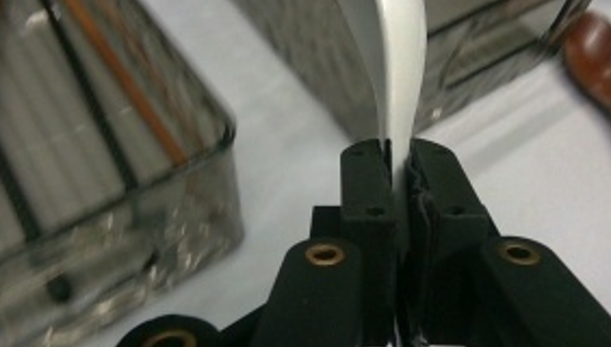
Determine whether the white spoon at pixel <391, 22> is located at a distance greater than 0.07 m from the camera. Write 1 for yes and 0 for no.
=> 1
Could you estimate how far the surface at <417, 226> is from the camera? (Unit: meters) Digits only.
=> 0.081
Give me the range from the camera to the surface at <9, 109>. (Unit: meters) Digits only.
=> 0.233
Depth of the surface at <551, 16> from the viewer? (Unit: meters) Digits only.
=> 0.250
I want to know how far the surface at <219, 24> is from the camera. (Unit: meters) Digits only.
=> 0.273
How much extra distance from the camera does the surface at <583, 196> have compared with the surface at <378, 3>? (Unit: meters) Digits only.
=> 0.124
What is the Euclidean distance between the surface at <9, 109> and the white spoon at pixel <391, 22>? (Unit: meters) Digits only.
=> 0.207
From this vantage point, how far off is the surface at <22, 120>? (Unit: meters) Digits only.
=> 0.230
